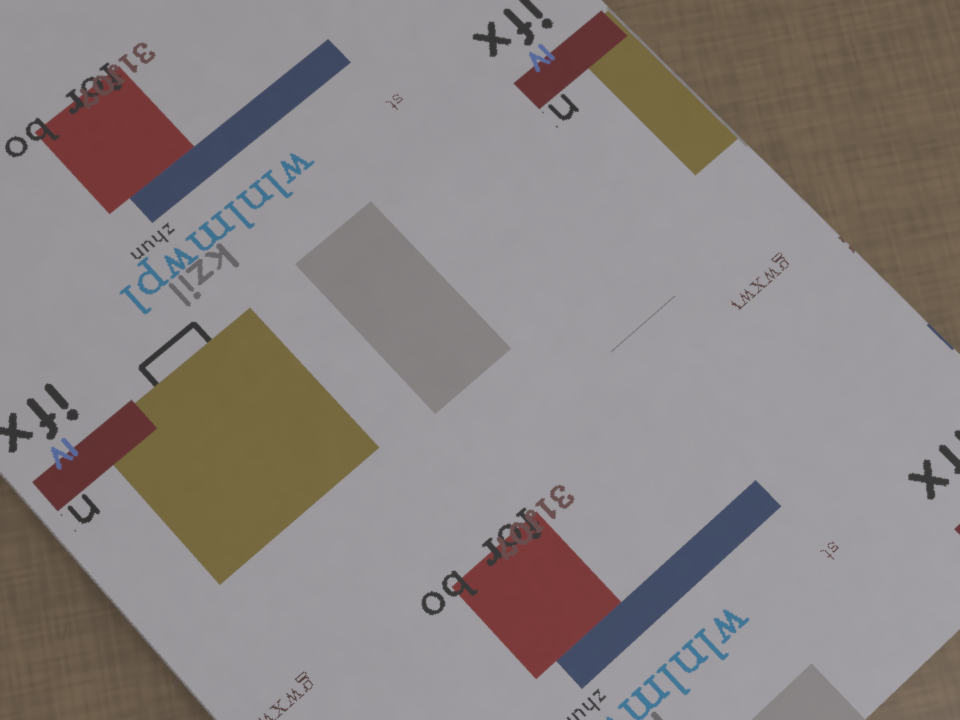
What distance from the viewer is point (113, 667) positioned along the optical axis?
1.568 feet

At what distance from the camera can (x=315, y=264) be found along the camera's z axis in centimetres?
49.1

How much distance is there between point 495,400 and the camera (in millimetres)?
483

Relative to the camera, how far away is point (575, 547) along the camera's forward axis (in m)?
0.474

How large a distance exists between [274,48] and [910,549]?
178 mm

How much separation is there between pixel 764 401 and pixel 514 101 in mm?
88

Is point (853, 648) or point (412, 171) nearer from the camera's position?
point (853, 648)

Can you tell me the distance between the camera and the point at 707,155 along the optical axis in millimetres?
501

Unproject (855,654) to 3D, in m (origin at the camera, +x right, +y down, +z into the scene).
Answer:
(0.078, 0.061, 0.468)

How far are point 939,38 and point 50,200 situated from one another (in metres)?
0.208

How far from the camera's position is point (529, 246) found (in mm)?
494

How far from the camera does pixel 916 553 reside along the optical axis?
47.5 cm

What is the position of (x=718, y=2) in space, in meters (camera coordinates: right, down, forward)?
(0.056, -0.084, 0.528)

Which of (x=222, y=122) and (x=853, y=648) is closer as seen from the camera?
(x=853, y=648)

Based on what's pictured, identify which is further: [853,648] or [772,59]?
[772,59]

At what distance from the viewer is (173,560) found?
47.1cm

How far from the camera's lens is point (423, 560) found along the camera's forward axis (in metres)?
0.472

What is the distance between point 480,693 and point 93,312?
0.117 metres

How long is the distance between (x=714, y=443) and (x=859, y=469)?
31 millimetres

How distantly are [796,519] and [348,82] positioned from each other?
139 millimetres

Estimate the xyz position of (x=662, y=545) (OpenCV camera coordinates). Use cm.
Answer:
(3.8, 3.9, 47.4)
